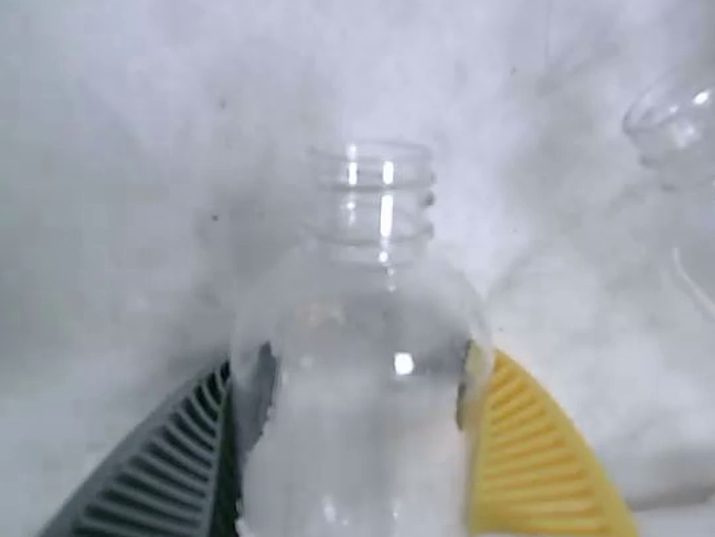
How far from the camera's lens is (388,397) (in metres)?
0.12

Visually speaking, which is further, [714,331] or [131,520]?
[714,331]

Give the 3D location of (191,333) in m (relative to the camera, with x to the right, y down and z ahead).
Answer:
(-0.033, 0.013, 0.118)

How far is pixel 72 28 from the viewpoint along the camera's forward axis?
0.334ft

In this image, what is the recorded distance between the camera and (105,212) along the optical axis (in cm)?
11.1

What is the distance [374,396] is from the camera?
117 mm

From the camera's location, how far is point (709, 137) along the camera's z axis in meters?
0.12

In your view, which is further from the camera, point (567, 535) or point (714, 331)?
point (714, 331)

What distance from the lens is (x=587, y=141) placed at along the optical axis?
0.11 metres

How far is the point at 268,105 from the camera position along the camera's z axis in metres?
0.11

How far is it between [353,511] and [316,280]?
1.84 inches

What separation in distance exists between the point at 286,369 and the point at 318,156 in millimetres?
42

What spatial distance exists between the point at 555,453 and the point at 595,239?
4.2 centimetres

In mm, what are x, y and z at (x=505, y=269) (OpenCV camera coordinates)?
(29, 0, 119)

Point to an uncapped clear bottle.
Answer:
[373, 216]

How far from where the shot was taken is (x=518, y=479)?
0.11 meters
